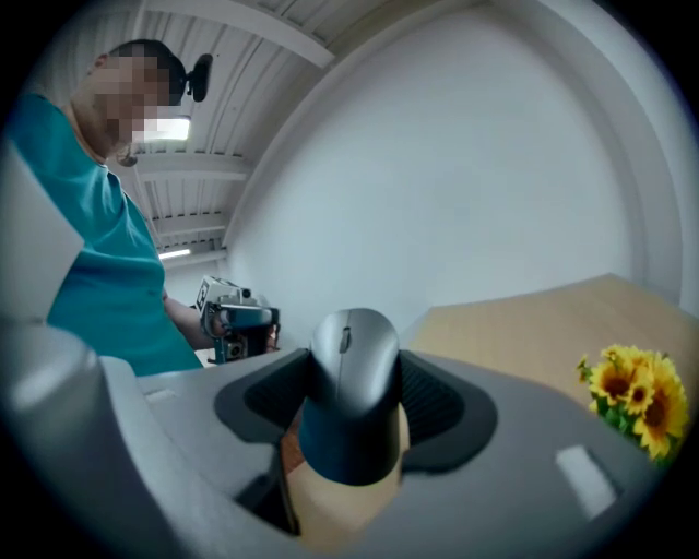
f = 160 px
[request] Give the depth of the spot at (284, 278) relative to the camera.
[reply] 186.0 cm
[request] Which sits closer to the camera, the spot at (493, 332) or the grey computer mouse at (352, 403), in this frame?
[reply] the grey computer mouse at (352, 403)
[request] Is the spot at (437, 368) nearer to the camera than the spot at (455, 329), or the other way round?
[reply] the spot at (437, 368)
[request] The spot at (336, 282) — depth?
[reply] 131.4 cm
